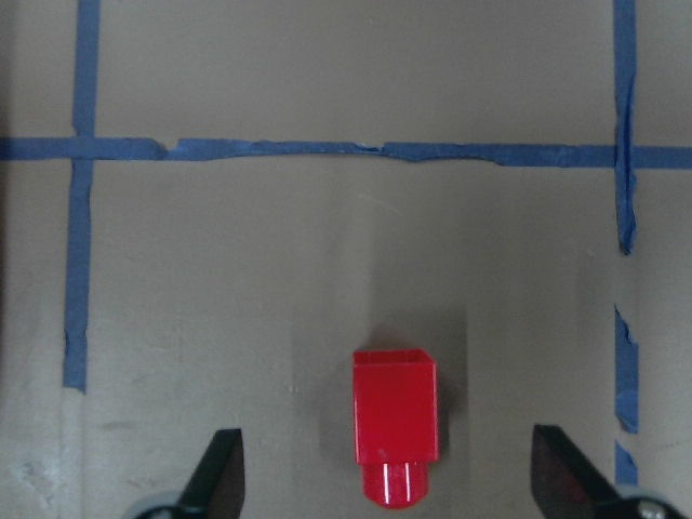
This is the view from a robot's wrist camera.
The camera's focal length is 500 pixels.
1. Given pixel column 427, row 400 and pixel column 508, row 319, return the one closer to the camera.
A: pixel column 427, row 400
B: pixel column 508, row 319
A
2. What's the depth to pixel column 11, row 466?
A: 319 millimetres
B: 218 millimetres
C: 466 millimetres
B
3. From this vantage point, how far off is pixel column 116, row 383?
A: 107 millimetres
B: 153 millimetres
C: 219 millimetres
C
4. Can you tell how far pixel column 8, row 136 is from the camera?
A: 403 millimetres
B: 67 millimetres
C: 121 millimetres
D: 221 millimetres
D
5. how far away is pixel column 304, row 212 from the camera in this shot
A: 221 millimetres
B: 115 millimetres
A
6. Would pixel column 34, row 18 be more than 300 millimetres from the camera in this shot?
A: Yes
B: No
B
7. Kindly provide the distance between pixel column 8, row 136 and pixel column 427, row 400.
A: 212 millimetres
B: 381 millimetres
A
